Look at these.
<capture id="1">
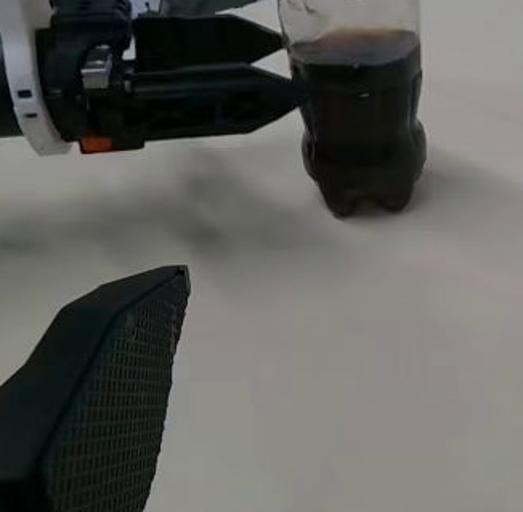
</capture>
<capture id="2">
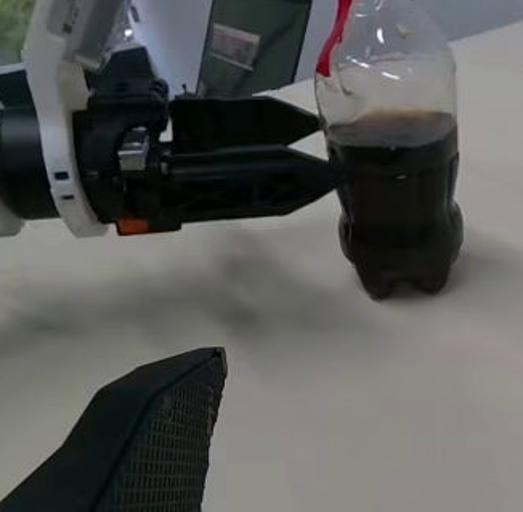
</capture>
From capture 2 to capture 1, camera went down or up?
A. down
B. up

A

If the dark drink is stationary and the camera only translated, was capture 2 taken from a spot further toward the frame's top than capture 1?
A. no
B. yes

B

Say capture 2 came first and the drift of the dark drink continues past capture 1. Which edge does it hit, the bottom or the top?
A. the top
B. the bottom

A

